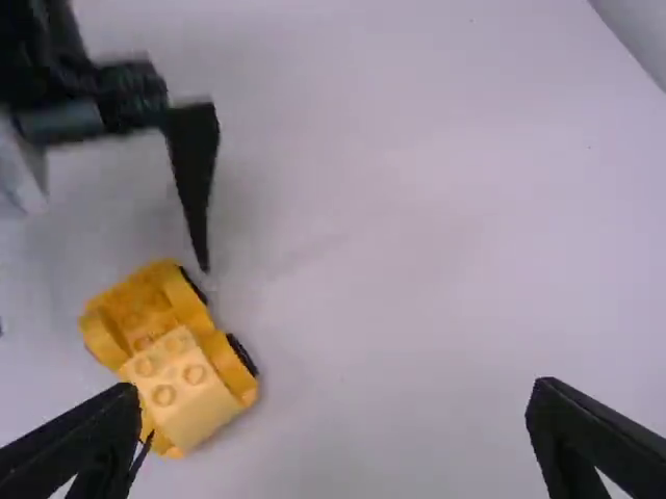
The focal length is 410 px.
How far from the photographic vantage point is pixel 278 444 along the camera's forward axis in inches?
8.38

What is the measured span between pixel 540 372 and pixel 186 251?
0.221 meters

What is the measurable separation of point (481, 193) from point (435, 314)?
91 millimetres

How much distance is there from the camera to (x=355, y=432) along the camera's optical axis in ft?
0.709

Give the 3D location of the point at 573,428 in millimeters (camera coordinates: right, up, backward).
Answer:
(46, -34, -78)

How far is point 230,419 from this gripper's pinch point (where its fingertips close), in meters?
0.127

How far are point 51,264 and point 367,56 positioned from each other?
0.265 m

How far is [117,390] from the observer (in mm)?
87

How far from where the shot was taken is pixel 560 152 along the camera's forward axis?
28.9 cm

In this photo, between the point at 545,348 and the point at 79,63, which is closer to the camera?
the point at 79,63

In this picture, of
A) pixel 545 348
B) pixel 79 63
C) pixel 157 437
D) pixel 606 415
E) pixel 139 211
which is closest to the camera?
pixel 606 415

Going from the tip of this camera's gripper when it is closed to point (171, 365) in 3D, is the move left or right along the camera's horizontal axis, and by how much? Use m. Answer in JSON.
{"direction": "left", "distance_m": 0.076}

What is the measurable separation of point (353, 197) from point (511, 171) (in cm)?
11.3

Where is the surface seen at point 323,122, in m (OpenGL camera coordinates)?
(-0.008, 0.094, -0.291)

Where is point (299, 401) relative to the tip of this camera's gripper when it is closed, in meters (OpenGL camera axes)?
(-0.020, -0.045, -0.126)

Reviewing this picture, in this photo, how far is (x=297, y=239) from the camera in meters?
0.257

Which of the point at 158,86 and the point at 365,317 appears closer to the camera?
the point at 158,86

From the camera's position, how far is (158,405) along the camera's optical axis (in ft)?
0.597

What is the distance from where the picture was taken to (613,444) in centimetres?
6.7

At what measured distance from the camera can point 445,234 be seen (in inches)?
10.28

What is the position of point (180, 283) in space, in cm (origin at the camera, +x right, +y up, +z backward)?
(-7.9, -1.5, -21.1)

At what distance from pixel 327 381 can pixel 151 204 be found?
0.158m

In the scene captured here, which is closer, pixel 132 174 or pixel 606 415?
pixel 606 415

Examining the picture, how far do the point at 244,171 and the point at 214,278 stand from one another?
3.02 inches

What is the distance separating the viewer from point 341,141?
28.5 centimetres

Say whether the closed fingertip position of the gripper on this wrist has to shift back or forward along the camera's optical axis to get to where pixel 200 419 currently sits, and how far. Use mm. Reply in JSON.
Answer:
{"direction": "forward", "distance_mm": 94}

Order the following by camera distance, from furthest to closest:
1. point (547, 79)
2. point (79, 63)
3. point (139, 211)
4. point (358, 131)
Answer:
point (547, 79) > point (358, 131) > point (139, 211) > point (79, 63)
